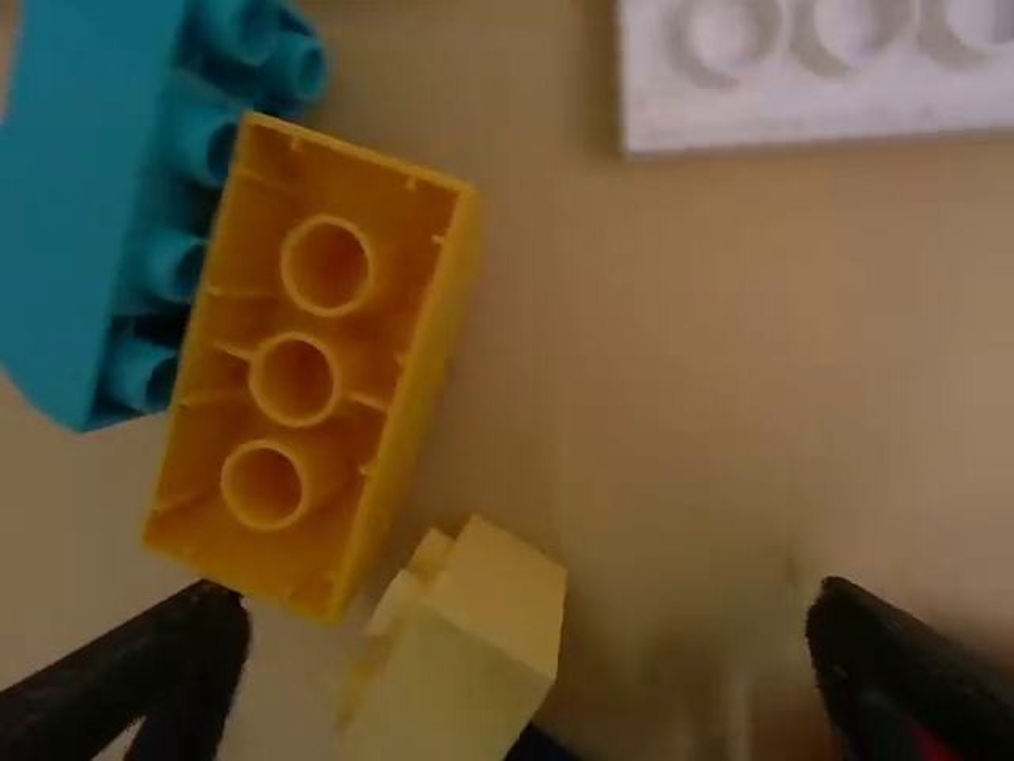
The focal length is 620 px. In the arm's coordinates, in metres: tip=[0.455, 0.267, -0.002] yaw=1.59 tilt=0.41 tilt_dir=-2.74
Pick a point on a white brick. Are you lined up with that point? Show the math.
White brick: at (816, 64)
Going straight down, the gripper lands at: (523, 611)
Gap right in the image: about 0.041 m
Gap up in the image: about 0.078 m
Image right, in the arm's axes = (cos(yaw), sin(yaw)) = (cos(1.59), sin(1.59)) = (-0.019, 1.000)
Image up, in the arm's axes = (-sin(yaw), cos(yaw)) = (-1.000, -0.019)
Move = gap right * image right + gap up * image up = 0.041 * (-0.019, 1.000) + 0.078 * (-1.000, -0.019) = (-0.079, 0.040) m
Goal = tip + move = (0.455, 0.267) + (-0.079, 0.040) = (0.376, 0.307) m
Length of the move = sqrt((-0.079)^2 + 0.040^2) = 0.089 m
Lined up (within 0.02 m)? 0.089 >= 0.02, so no
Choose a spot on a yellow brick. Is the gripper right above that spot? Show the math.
Yellow brick: at (295, 381)
Going straight down, the gripper lands at: (523, 611)
Gap right in the image: about -0.030 m
Gap up in the image: about 0.036 m
Image right, in the arm's axes = (cos(yaw), sin(yaw)) = (cos(1.59), sin(1.59)) = (-0.019, 1.000)
Image up, in the arm's axes = (-sin(yaw), cos(yaw)) = (-1.000, -0.019)
Move = gap right * image right + gap up * image up = -0.030 * (-0.019, 1.000) + 0.036 * (-1.000, -0.019) = (-0.035, -0.031) m
Goal = tip + move = (0.455, 0.267) + (-0.035, -0.031) = (0.420, 0.236) m
Length of the move = sqrt((-0.035)^2 + (-0.031)^2) = 0.047 m
Lined up (within 0.02 m)? 0.047 >= 0.02, so no
